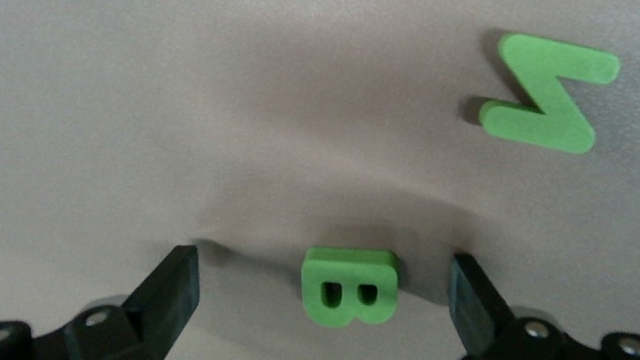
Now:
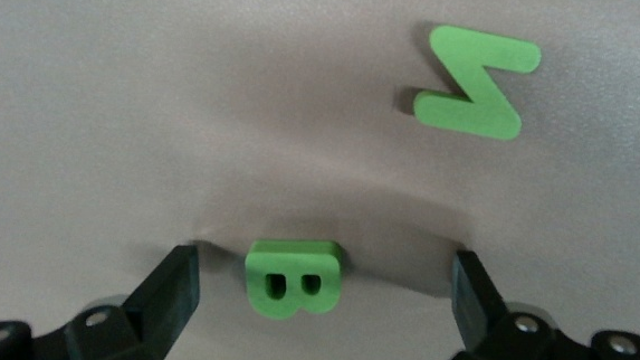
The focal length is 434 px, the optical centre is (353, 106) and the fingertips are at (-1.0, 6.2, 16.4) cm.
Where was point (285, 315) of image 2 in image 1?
[339, 324]
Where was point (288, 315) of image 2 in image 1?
[343, 324]
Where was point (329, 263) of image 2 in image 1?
[387, 274]
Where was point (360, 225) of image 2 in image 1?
[418, 236]
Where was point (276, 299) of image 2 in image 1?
[331, 307]
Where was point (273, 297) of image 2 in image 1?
[328, 306]
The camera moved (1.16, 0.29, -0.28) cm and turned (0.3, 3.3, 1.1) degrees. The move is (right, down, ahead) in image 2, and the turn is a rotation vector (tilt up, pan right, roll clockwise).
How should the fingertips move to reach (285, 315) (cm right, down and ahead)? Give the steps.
Match in image 1: (339, 324)
Lens distortion: small
Without the rotation = (339, 324) rotated by (-0.3, -3.3, -1.1) degrees = (318, 328)
Shift in x = 318 - 285 = 33 px
Pixels from centre = 318 - 353 = -35 px
Depth = (focal length · move right - pixels from centre · move ahead) / shift = (434 · 1.16 - (-35) · (-0.28)) / 33 = (503.44 - 9.8) / 33 = 493.64 / 33 = 15.0 cm
Right of the camera = (x - centre x) · depth / focal length = (285 - 353) · 15.0 / 434 = -2.4 cm
Down from the camera = (y - centre y) · depth / focal length = (315 - 106) · 15.0 / 434 = 7.2 cm
Offset = (right, down, depth) - fingertips = (-2.4, 7.2, 15.0) - (-1.0, 6.2, 16.4) = (-1.4, 1.0, -1.4) cm
Is that point where the fingertips would close? yes
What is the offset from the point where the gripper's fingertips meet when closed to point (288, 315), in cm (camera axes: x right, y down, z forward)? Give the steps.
Match in image 1: (343, 324)
Lens distortion: small
Without the rotation = (343, 324) rotated by (-0.3, -3.3, -1.1) degrees = (322, 328)
Shift in x = 322 - 288 = 34 px
Pixels from centre = 322 - 353 = -31 px
Depth = (focal length · move right - pixels from centre · move ahead) / shift = (434 · 1.16 - (-31) · (-0.28)) / 34 = (503.44 - 8.68) / 34 = 494.76 / 34 = 14.6 cm
Right of the camera = (x - centre x) · depth / focal length = (288 - 353) · 14.6 / 434 = -2.2 cm
Down from the camera = (y - centre y) · depth / focal length = (315 - 106) · 14.6 / 434 = 7.0 cm
Offset = (right, down, depth) - fingertips = (-2.2, 7.0, 14.6) - (-1.0, 6.2, 16.4) = (-1.2, 0.8, -1.8) cm
Is that point where the fingertips would close? yes
